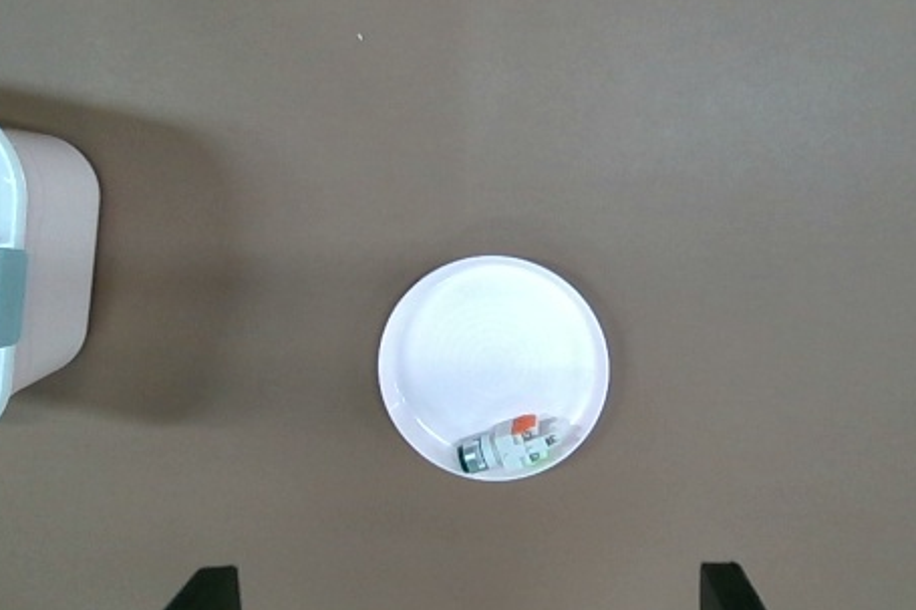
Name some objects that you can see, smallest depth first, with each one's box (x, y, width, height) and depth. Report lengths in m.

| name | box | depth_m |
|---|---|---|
| small white bottle | [457, 415, 113, 60] | 0.621 |
| white round plate | [378, 256, 232, 225] | 0.628 |

